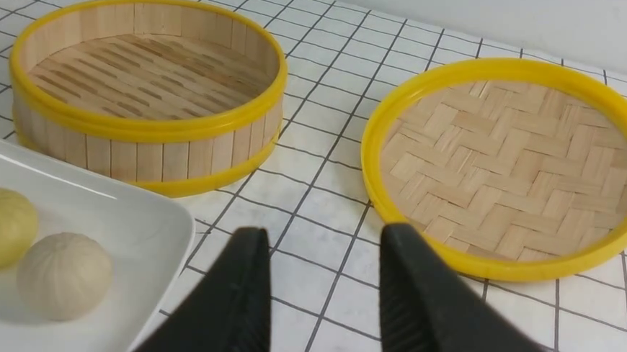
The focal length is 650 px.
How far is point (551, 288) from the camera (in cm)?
46.0
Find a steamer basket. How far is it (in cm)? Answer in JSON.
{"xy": [150, 73], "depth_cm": 59.5}
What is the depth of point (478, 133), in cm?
55.8
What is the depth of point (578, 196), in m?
0.498
